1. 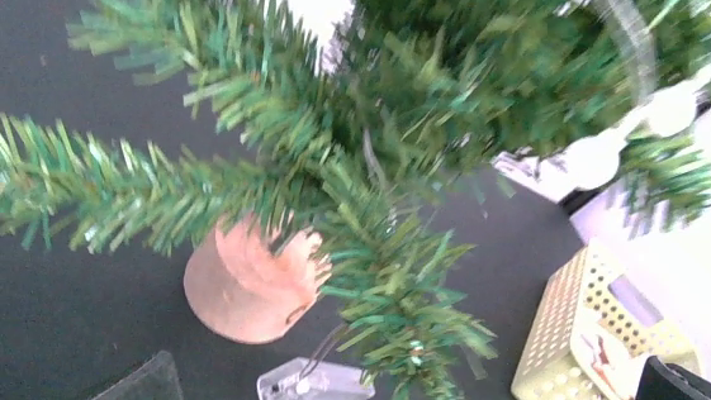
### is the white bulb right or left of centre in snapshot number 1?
Right

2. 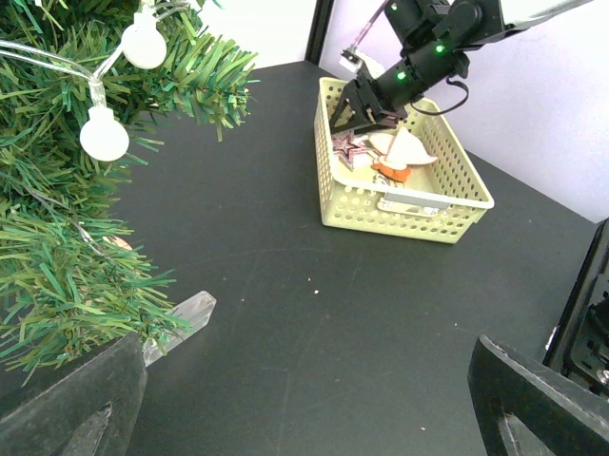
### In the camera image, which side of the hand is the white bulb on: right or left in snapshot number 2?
Left

